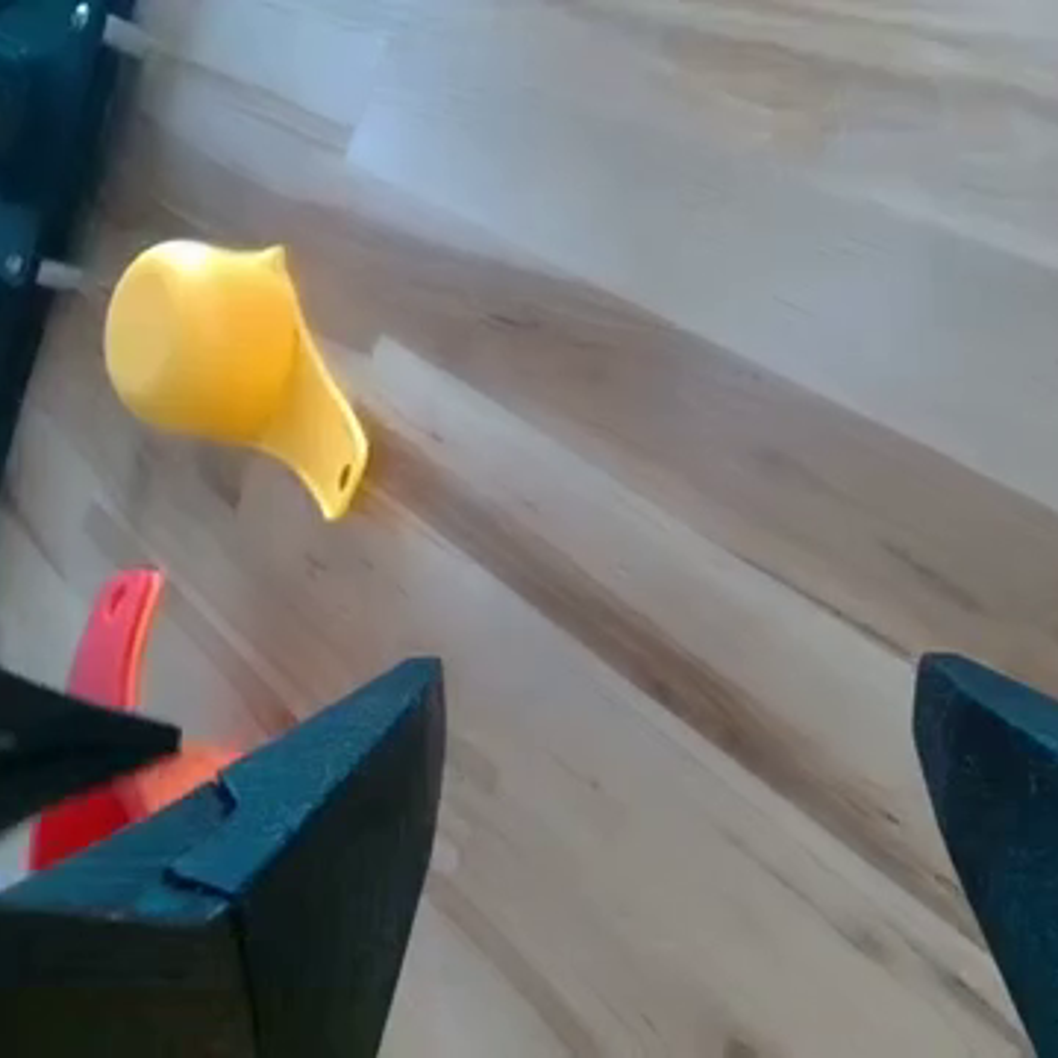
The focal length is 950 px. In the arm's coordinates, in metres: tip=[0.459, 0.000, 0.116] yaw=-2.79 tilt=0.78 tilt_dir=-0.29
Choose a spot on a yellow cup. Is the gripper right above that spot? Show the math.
Yellow cup: at (213, 357)
Spot straight below the gripper: (994, 649)
Gap right in the image ~ -0.236 m
Gap up in the image ~ 0.091 m
Image right, in the arm's axes = (cos(yaw), sin(yaw)) = (cos(-2.79), sin(-2.79)) = (-0.939, -0.344)
Image up, in the arm's axes = (-sin(yaw), cos(yaw)) = (0.344, -0.939)
Move = gap right * image right + gap up * image up = -0.236 * (-0.939, -0.344) + 0.091 * (0.344, -0.939) = (0.253, -0.004) m
Target = tip + move = (0.459, 0.000) + (0.253, -0.004) = (0.712, -0.004) m
Distance to move = sqrt(0.253**2 + (-0.004)**2) = 0.253 m
Lined up (within 0.02 m)? 0.253 >= 0.02, so no
